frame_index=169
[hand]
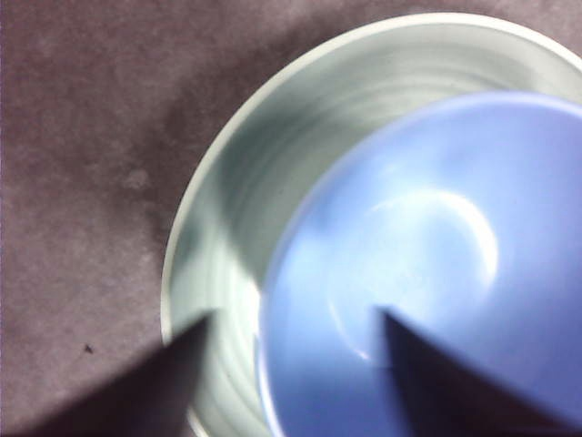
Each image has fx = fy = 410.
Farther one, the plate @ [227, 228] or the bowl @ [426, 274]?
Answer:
the bowl
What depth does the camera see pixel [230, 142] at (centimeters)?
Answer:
13.7 cm
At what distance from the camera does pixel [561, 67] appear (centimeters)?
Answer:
15.1 cm
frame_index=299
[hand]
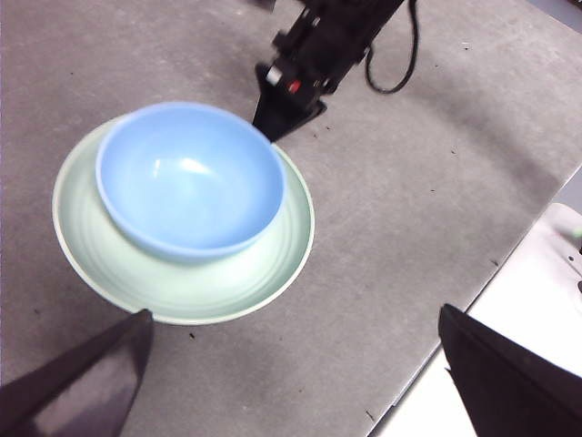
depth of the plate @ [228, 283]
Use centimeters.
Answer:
30.1 cm
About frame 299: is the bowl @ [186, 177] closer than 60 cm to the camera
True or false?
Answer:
true
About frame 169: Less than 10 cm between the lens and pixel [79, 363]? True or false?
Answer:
false
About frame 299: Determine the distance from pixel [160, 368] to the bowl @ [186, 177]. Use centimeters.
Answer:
15.0 cm
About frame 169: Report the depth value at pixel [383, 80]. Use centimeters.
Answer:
15.1 cm
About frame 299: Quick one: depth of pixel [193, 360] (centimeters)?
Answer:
33.2 cm
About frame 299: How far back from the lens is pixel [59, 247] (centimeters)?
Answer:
36.4 cm
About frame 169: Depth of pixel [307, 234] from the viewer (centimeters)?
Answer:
15.5 cm
